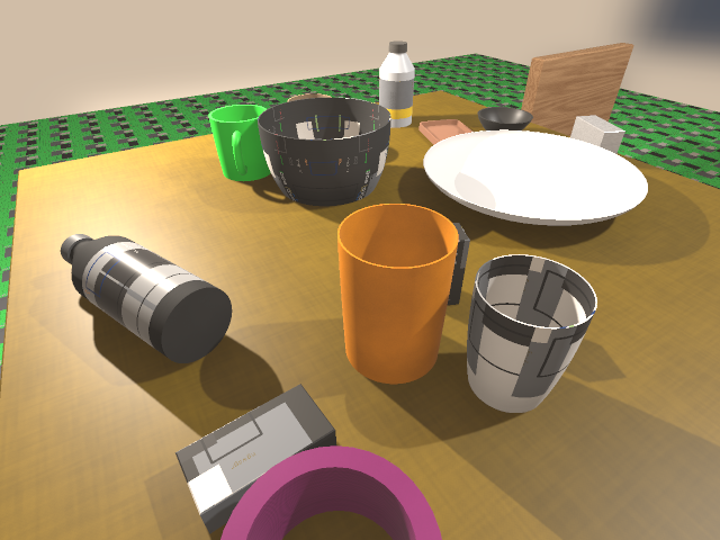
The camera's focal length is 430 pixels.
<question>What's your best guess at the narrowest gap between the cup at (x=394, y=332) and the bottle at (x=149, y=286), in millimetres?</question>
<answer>91</answer>
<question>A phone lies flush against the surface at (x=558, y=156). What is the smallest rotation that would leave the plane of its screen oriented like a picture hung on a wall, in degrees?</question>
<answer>63</answer>
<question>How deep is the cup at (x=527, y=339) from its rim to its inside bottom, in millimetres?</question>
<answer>86</answer>
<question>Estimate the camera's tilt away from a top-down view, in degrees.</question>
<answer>53</answer>
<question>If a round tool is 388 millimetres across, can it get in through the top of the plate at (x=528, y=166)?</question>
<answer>No.</answer>
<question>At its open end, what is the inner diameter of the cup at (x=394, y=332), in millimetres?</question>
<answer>76</answer>
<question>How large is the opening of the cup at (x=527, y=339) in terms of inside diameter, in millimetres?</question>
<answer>68</answer>
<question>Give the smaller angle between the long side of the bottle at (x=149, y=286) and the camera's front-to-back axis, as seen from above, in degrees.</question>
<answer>54</answer>
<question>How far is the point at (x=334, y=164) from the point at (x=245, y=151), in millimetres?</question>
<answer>150</answer>
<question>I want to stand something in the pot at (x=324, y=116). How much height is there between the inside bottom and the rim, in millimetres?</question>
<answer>82</answer>
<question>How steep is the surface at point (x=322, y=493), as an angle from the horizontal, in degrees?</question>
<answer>90</answer>
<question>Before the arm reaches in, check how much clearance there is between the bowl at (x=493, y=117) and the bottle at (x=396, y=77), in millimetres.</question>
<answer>115</answer>
